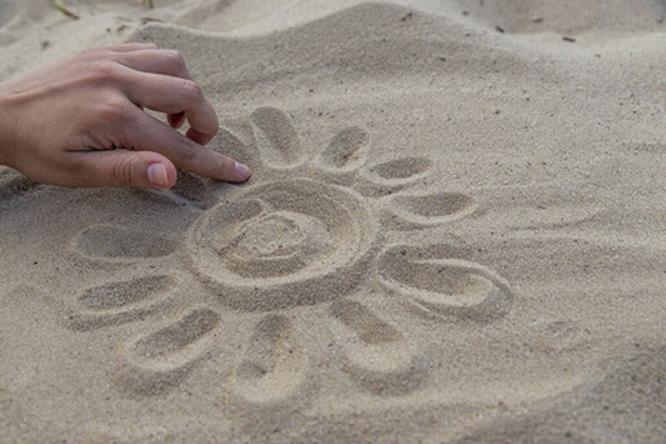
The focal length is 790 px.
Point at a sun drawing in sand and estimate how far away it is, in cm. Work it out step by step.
Location: (289, 271)
Endpoints: (71, 307), (498, 276)
Size in the image = sqrt((498 - 71)^2 + (307 - 276)^2) = 428 px
Physical size ≈ 27.5 cm
Distance = focal length * physical size / size in the image = 790 * 27.5 / 428 = 50.8 cm
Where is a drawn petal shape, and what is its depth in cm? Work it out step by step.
Location: (444, 283)
Endpoints: (379, 262), (509, 305)
Size in the image = sqrt((509 - 379)^2 + (305 - 262)^2) = 137 px
Physical size ≈ 8.7 cm
Distance = focal length * physical size / size in the image = 790 * 8.7 / 137 = 50.2 cm
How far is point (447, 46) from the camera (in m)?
0.678
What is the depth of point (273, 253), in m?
0.523
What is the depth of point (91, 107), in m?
0.535
